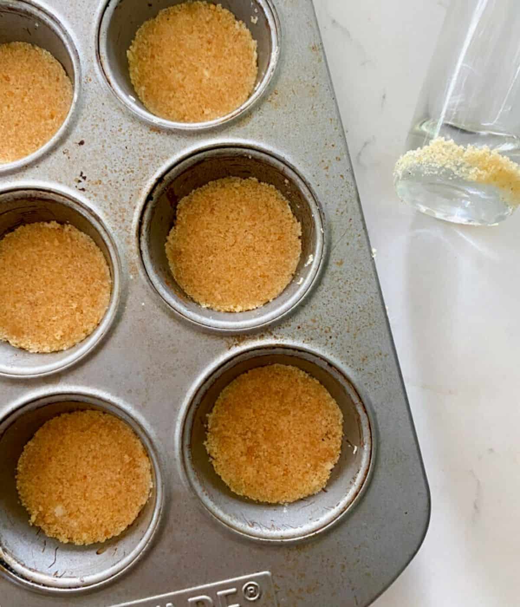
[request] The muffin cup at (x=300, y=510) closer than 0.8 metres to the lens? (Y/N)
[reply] Y.
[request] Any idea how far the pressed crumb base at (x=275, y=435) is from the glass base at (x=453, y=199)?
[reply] The distance is about 0.113 metres.
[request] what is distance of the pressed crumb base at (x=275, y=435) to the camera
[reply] Estimated at 0.344 metres.
